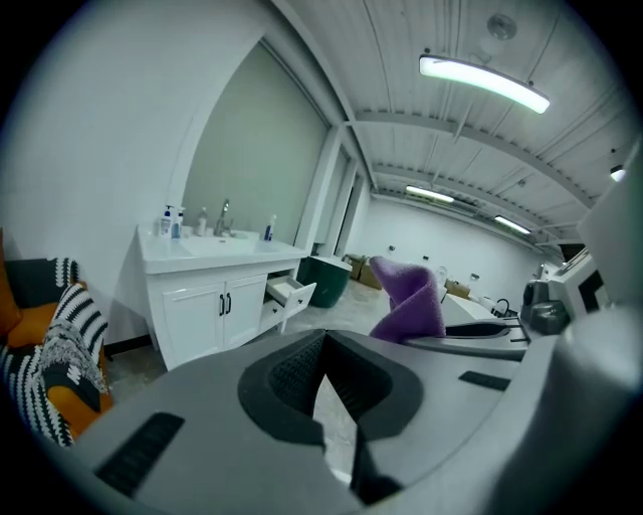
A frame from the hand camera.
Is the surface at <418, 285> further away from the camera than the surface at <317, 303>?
Nope.
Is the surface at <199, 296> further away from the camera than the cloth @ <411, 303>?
Yep.
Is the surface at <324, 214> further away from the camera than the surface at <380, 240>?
Nope.
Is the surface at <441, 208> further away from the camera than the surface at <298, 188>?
Yep.
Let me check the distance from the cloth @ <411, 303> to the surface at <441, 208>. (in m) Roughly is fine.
5.0 m.
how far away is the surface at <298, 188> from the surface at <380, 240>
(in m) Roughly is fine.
3.5 m.
